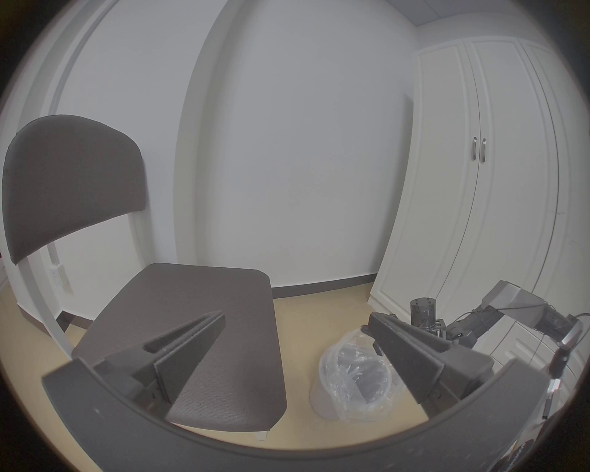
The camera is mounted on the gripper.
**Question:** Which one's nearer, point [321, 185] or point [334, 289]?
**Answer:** point [321, 185]

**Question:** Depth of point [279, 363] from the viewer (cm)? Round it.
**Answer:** 21

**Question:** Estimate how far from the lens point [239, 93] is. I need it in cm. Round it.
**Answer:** 53

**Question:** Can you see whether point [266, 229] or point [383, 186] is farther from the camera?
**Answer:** point [383, 186]

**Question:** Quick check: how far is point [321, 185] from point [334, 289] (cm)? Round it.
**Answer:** 76

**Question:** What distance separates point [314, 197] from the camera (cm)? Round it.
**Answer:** 84

